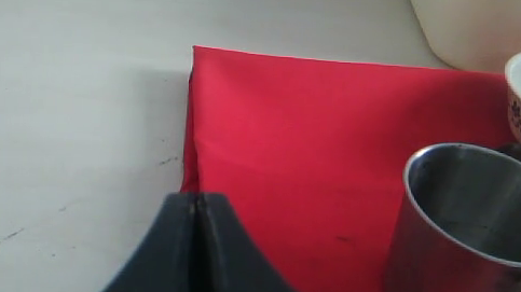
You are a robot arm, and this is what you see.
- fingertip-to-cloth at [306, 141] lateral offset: Right: 81mm
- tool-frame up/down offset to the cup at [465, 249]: Down: 73mm
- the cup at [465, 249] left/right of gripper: Right
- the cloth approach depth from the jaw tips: 250mm
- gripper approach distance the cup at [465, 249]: 90mm
